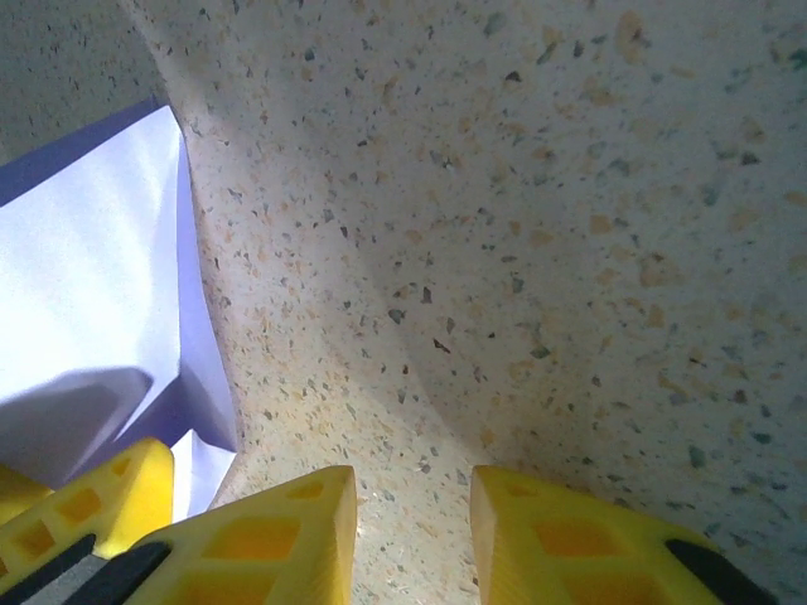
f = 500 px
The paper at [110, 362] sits 12 centimetres from the gripper's fingertips.
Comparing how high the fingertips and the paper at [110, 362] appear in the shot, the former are lower.
